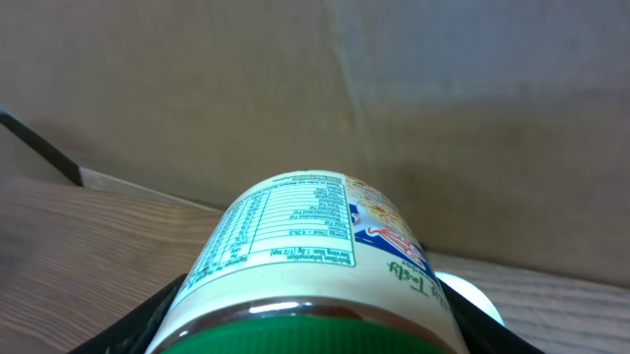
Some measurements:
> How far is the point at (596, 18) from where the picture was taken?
98 millimeters
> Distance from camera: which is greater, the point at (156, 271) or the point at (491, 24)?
the point at (156, 271)
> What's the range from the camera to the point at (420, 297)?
64 millimeters
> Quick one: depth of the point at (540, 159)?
144 millimeters
